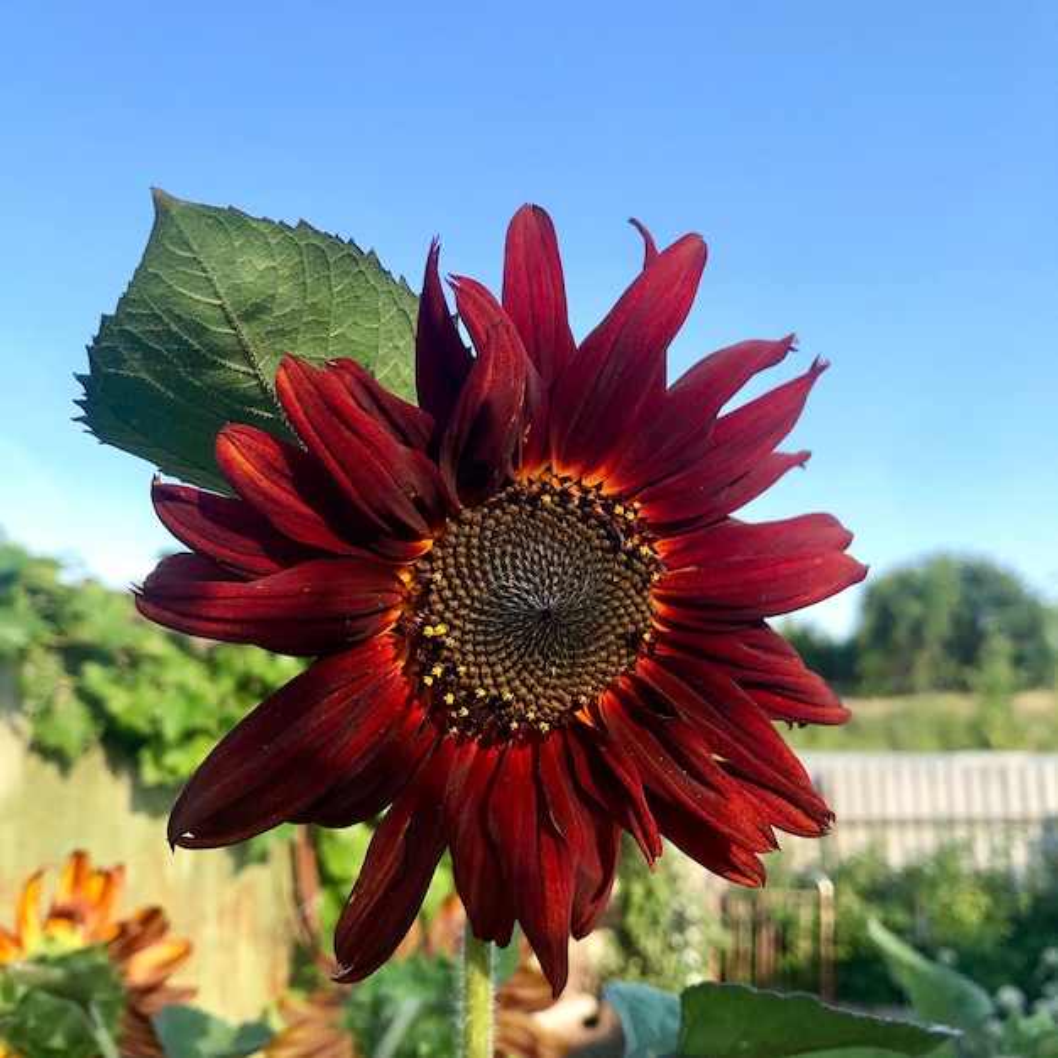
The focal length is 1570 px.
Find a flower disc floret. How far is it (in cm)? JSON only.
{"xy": [529, 605], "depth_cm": 31.9}
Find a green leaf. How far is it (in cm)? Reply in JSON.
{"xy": [234, 330], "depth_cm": 28.5}
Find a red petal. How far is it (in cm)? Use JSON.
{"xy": [274, 602], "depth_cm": 27.4}
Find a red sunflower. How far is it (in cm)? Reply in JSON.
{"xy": [516, 605], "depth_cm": 31.7}
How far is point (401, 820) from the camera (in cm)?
29.1
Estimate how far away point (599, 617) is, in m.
0.33
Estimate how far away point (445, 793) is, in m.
0.30
